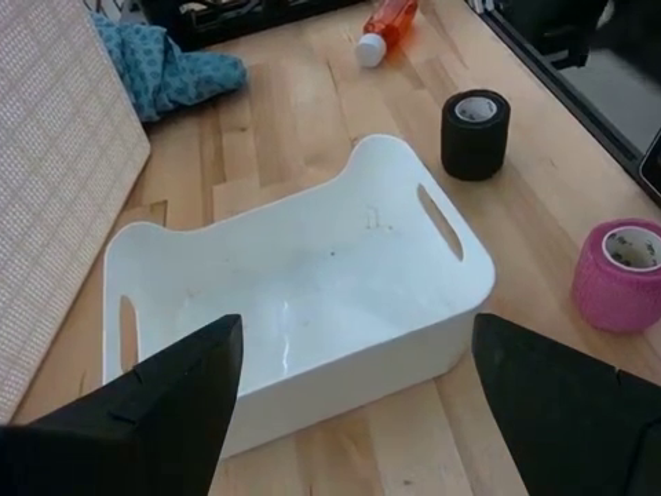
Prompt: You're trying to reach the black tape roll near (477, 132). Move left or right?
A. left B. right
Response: B

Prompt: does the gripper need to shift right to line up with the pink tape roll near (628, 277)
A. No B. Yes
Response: B

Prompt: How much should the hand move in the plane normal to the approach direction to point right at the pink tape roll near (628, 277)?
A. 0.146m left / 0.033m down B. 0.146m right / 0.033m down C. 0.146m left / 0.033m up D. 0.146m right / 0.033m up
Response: B

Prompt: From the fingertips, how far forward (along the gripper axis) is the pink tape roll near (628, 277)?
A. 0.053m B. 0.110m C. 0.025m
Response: B

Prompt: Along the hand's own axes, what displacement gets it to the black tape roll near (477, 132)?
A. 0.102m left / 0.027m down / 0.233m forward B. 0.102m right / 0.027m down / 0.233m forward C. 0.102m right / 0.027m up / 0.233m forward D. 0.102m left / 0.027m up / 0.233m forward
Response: C

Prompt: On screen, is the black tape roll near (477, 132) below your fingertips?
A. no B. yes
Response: A

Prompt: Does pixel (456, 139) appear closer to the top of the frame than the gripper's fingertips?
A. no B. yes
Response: B

